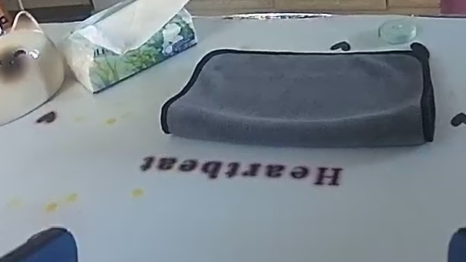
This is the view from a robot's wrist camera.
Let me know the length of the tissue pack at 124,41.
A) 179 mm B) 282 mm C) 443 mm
A
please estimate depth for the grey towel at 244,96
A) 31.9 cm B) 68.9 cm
B
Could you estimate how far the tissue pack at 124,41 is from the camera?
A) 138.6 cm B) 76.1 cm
B
